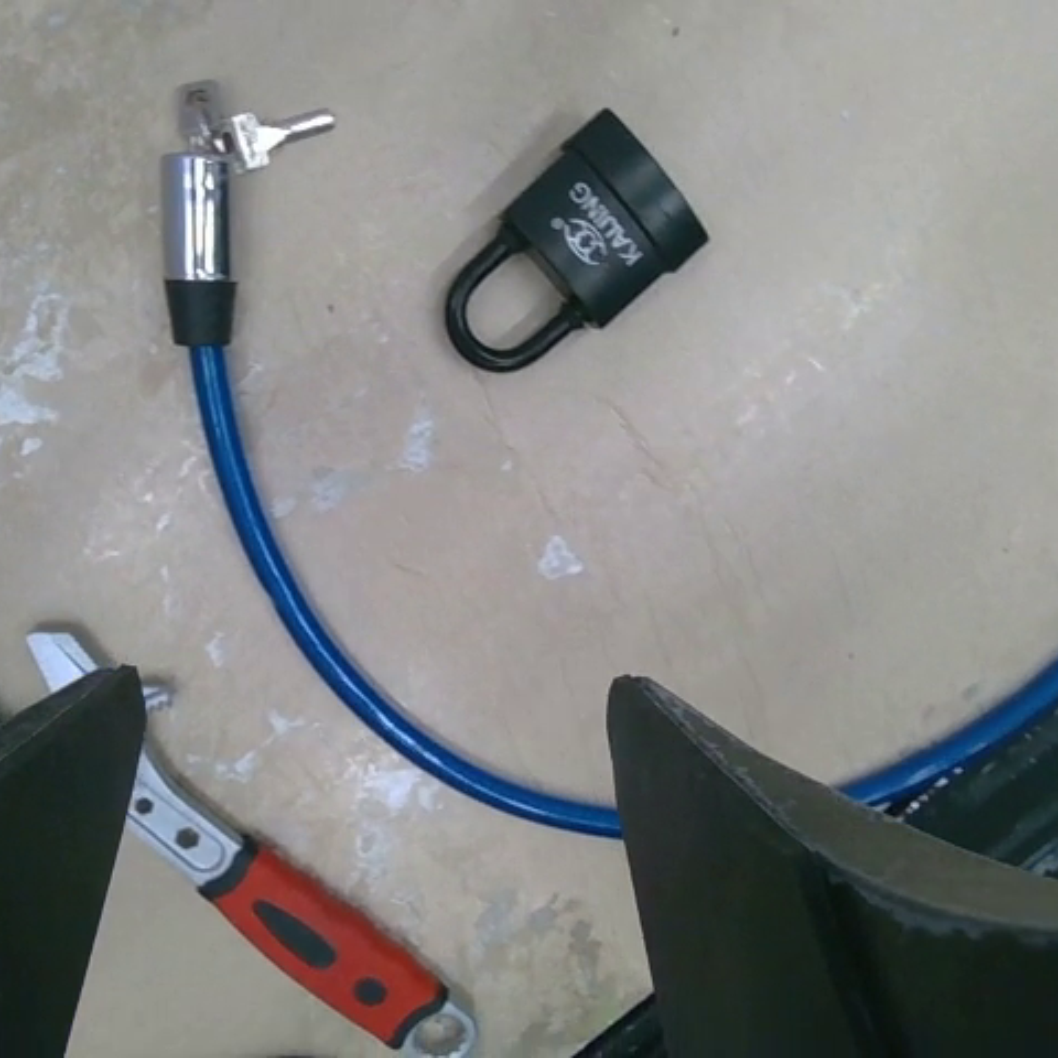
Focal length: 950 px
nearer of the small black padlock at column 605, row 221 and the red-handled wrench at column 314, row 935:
small black padlock
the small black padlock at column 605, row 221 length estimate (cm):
8.8
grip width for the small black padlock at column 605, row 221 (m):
0.050
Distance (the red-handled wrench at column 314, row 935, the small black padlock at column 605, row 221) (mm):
284
